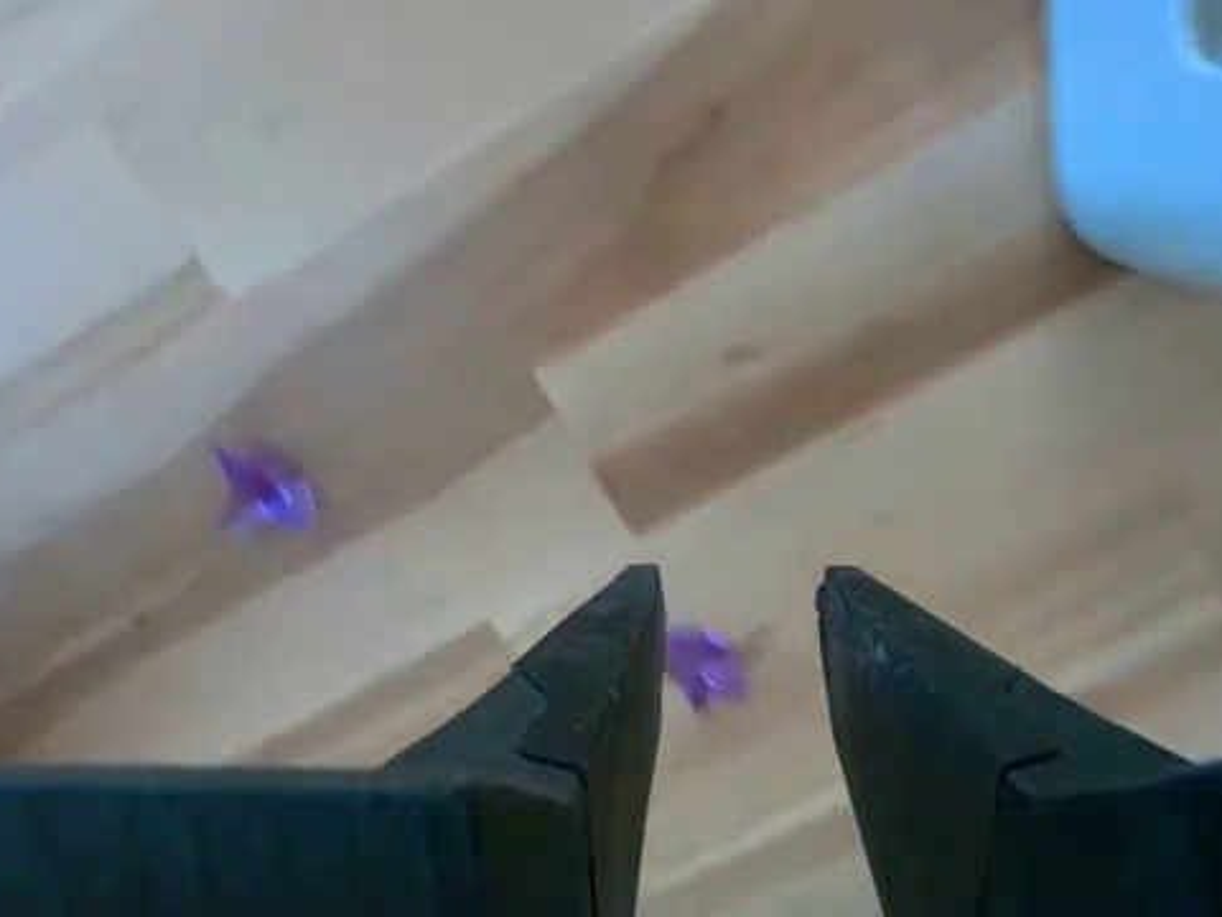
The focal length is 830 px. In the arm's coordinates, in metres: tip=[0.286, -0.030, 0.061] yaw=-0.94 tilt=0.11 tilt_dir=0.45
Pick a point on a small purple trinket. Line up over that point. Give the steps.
Small purple trinket: at (706, 671)
Where the gripper would land: (715, 469)
Error right in the picture ≈ -0.002 m
Error up in the picture ≈ -0.050 m
Picture right, in the arm's axes = (cos(yaw), sin(yaw)) = (cos(-0.94), sin(-0.94)) = (0.590, -0.808)
Picture up, in the arm's axes = (-sin(yaw), cos(yaw)) = (0.808, 0.590)
Move = error right * picture right + error up * picture up = -0.002 * (0.590, -0.808) + (-0.050) * (0.808, 0.590) = (-0.042, -0.028) m
Goal = tip + move = (0.286, -0.030) + (-0.042, -0.028) = (0.244, -0.058) m
Distance to move = sqrt((-0.042)^2 + (-0.028)^2) = 0.050 m
Lined up before moving (within 0.02 m)? 0.050 >= 0.02, so no
